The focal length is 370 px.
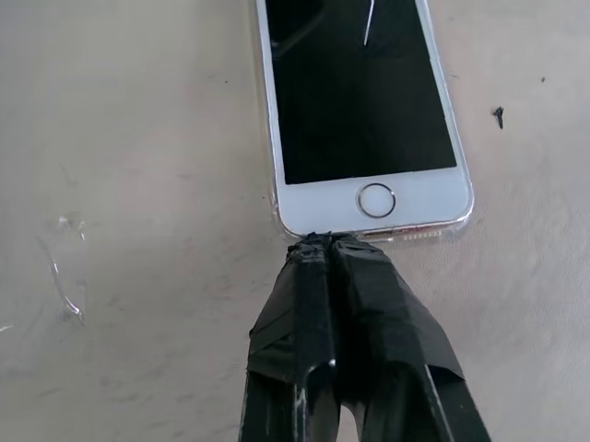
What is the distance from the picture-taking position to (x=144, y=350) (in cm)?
10.6

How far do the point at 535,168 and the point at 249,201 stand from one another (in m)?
0.091

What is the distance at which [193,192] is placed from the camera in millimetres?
119

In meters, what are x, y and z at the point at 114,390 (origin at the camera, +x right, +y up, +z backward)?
(-0.051, -0.049, -0.104)

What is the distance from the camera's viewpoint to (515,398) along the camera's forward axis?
98 mm

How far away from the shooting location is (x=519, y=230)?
0.110 meters

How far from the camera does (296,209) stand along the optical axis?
10.5 cm

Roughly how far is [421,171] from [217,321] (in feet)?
0.247

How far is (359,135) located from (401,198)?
23 mm

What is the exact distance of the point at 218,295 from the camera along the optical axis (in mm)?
109

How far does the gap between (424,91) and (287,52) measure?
0.047 meters

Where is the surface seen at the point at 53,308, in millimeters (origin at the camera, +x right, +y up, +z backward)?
(-72, -27, -109)

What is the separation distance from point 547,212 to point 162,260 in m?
0.119

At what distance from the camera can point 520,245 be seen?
0.356 feet

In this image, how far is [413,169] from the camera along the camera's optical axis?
0.108m

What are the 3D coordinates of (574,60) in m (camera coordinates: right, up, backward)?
(0.098, 0.055, -0.124)

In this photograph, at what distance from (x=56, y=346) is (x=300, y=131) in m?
0.098

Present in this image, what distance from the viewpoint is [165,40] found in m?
0.129
